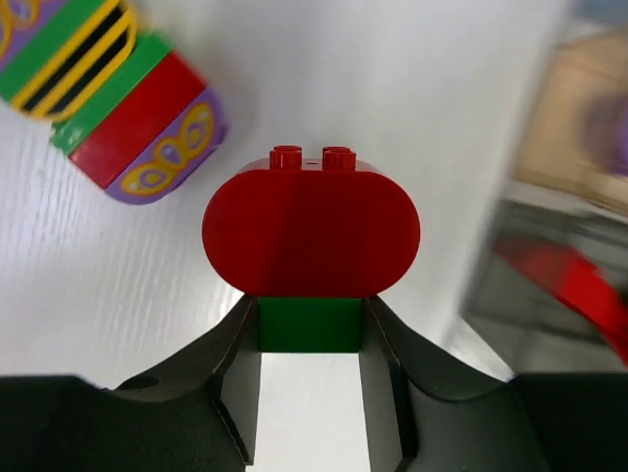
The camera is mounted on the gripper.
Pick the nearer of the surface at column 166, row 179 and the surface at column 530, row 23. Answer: The surface at column 166, row 179.
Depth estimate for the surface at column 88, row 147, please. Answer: 177 millimeters.
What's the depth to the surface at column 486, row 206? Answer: 236 millimeters.
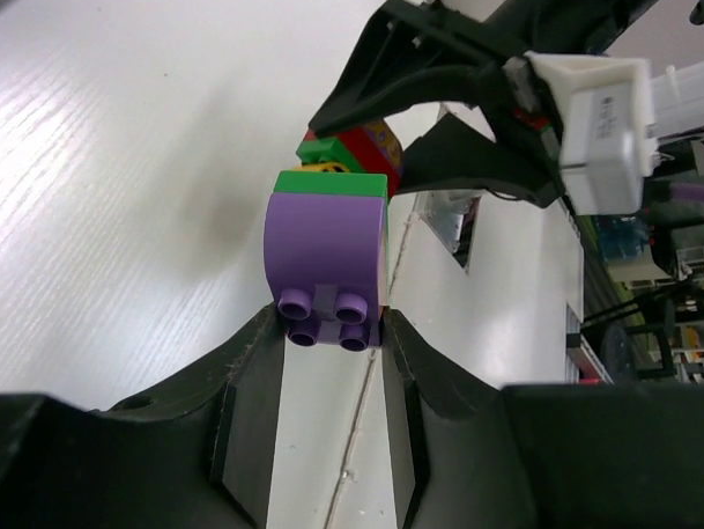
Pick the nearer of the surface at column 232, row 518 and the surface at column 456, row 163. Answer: The surface at column 232, row 518.
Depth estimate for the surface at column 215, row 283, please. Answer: 309 millimeters.
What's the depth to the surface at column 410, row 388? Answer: 82 millimeters.
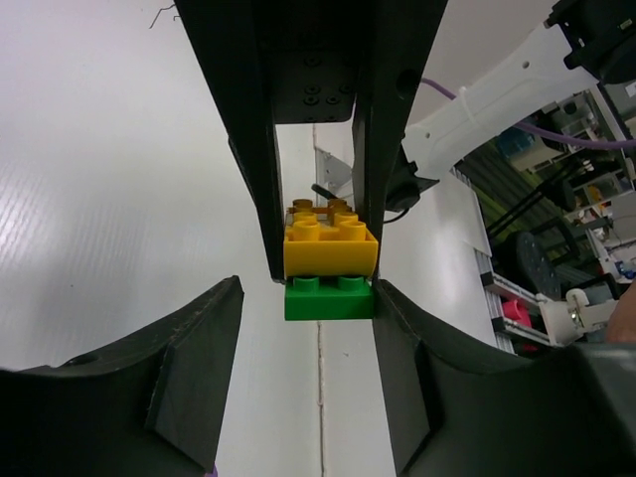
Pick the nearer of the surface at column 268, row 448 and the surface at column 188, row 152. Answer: The surface at column 268, row 448.
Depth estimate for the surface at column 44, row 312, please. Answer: 296 millimeters.
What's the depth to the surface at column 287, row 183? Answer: 552 millimeters.
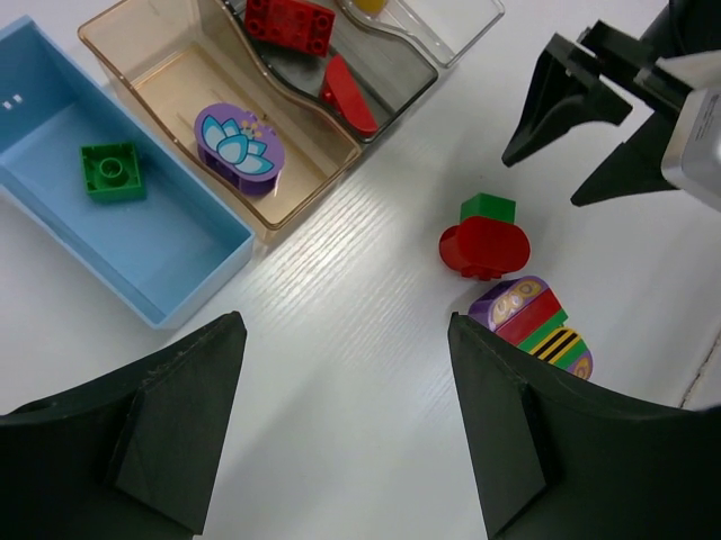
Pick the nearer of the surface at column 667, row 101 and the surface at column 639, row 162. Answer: The surface at column 667, row 101.
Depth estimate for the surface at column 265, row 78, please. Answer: 299 millimeters.
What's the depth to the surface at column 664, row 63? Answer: 203 millimeters.
